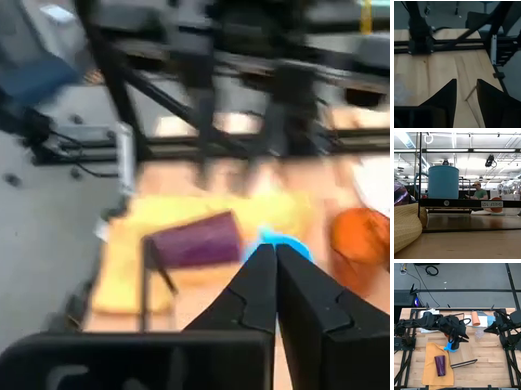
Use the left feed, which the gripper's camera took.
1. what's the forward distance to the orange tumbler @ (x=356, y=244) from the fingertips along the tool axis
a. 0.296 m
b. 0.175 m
a
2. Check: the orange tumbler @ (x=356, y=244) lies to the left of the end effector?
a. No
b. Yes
a
